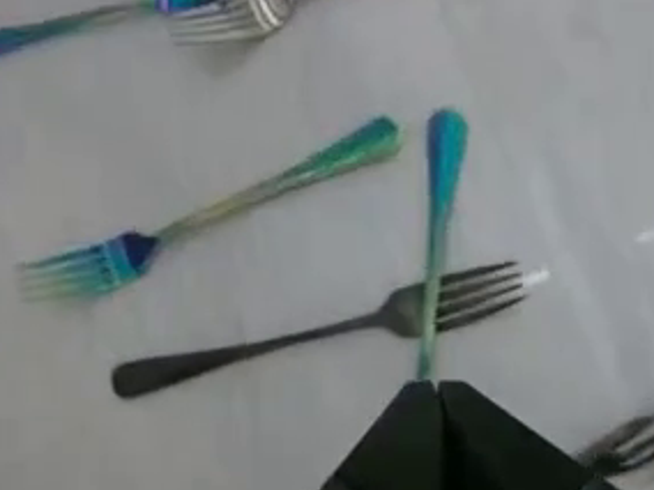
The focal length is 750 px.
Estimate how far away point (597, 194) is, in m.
0.356
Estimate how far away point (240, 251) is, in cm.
38.1
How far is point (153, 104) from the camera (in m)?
0.403
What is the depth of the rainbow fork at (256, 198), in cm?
39.7
